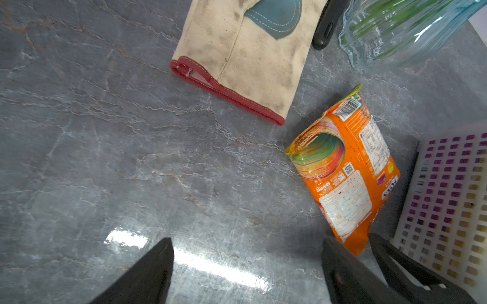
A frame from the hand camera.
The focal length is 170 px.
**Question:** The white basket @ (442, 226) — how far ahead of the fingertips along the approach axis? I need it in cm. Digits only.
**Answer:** 8.2

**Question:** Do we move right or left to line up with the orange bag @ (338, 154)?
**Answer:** right

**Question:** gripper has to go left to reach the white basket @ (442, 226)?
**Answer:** no

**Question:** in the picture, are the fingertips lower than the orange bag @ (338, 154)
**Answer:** yes

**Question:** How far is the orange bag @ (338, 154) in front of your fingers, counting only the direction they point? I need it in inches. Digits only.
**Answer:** 4.3

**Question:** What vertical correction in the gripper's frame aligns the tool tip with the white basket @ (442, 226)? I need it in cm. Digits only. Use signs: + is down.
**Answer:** 8.3

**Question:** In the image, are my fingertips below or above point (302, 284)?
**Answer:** above

